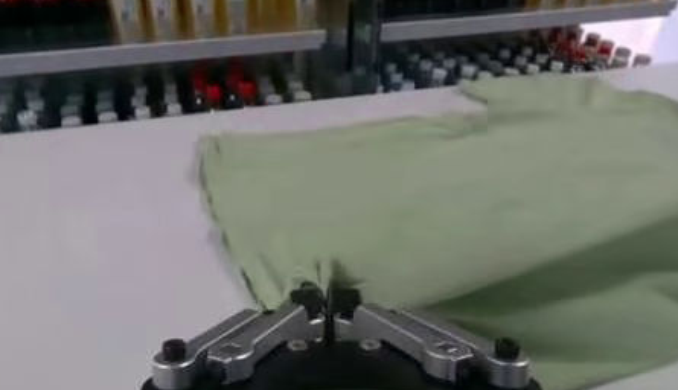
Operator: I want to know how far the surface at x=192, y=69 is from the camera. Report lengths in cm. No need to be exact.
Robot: 113
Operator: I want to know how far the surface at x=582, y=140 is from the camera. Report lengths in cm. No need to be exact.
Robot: 51
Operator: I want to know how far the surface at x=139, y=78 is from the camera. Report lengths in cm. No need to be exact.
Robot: 116
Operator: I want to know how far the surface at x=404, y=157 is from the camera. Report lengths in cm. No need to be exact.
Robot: 47
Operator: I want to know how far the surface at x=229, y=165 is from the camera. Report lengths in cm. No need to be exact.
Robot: 44
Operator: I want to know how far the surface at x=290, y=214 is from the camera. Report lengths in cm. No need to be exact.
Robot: 39
